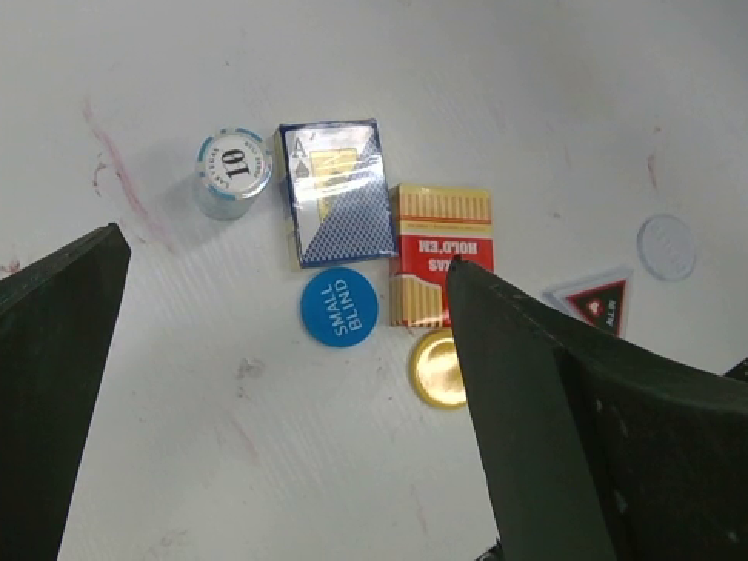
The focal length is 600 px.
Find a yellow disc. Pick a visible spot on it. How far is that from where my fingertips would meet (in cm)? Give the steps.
Where the fingertips would meet: pixel (275, 275), depth ~ 14.9 cm
Yellow disc: pixel (436, 372), depth ~ 38.6 cm
Ahead = object depth - fingertip depth = 38.6 - 14.9 = 23.7 cm
Right of the fingertips ~ 9.3 cm
Down from the fingertips ~ 9.3 cm
Total distance = sqrt(ahead**2 + right**2 + down**2) = sqrt(23.7**2 + 9.3**2 + 9.3**2) = 27.1 cm
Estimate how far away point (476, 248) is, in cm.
39.2
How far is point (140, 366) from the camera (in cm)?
34.9
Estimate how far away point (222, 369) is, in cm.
35.9
